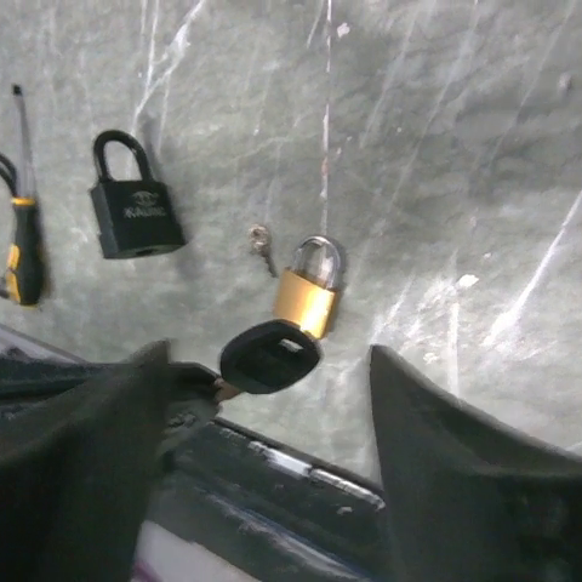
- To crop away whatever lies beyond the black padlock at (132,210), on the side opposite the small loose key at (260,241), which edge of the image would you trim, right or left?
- Left.
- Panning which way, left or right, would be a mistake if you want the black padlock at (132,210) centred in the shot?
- Right.
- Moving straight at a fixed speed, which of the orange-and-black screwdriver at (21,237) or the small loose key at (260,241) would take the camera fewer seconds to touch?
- The small loose key.
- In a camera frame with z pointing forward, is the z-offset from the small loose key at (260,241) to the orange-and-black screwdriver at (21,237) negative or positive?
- Positive.
